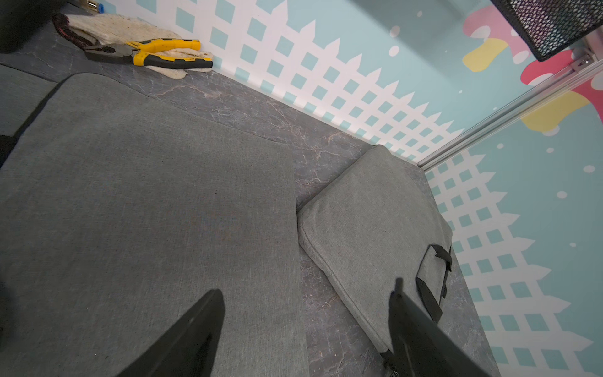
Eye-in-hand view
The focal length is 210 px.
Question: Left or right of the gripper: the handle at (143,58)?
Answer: I'm going with left.

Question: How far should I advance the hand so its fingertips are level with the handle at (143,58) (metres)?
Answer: Looks like 0.323 metres.

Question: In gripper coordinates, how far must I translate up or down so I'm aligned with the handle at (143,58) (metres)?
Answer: You'd move 0.104 metres up.

